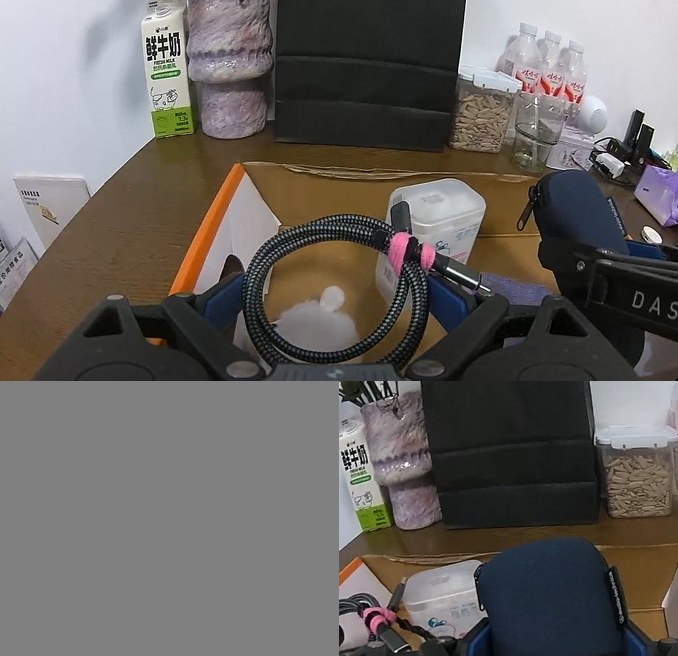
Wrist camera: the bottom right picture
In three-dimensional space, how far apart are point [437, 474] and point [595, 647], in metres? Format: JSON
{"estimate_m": 0.44}
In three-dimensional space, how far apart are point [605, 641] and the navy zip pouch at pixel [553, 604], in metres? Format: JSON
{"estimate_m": 0.03}
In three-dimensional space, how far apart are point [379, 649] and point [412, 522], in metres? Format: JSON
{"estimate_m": 0.51}
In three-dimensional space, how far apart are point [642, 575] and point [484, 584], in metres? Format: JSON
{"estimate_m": 0.17}
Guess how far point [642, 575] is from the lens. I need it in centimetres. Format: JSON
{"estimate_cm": 25}
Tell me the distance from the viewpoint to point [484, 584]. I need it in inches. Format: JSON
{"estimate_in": 6}
